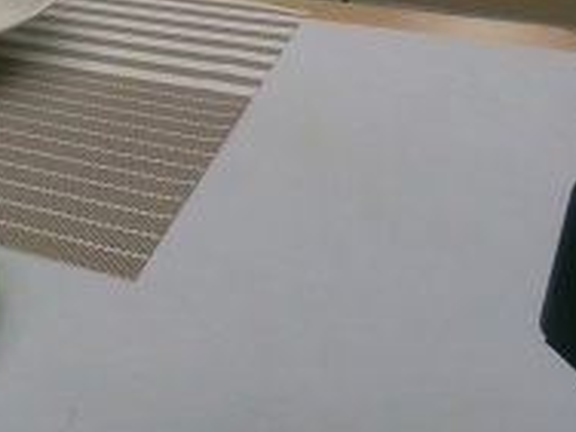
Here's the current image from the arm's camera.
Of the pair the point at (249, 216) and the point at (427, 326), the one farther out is the point at (249, 216).
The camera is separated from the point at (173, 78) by 364 mm.
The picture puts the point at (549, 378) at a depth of 216 mm.
